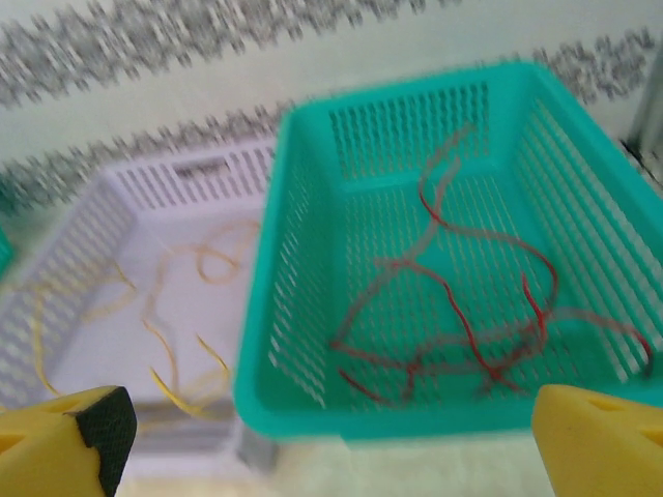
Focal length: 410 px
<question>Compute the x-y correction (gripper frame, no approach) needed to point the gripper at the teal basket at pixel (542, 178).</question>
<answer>right by 19.4 centimeters and down by 2.8 centimeters</answer>
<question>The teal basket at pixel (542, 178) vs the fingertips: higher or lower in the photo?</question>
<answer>higher</answer>
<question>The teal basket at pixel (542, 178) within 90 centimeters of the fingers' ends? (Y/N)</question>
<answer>Y</answer>
